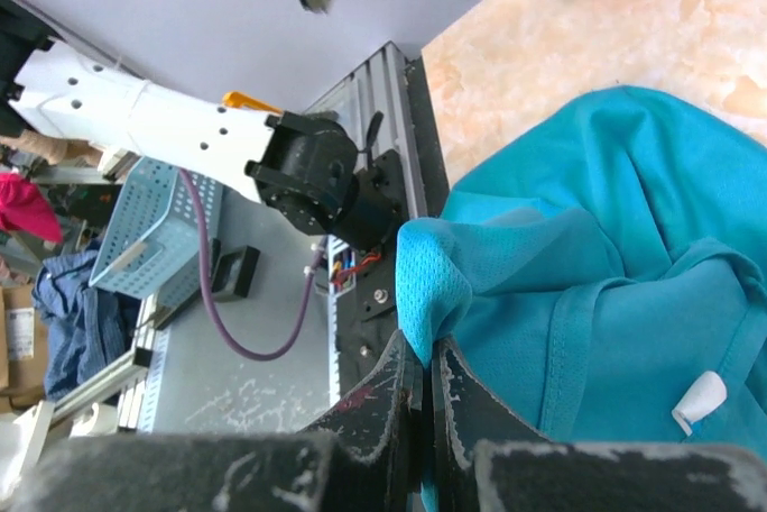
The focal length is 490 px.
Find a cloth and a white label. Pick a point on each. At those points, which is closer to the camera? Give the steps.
Cloth: pixel (15, 207), depth ≈ 223.9 cm
White label: pixel (18, 314), depth ≈ 115.2 cm
Depths: 115.2 < 223.9
Answer: white label
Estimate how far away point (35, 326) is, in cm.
115.9
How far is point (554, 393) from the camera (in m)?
0.160
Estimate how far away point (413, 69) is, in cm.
63.8
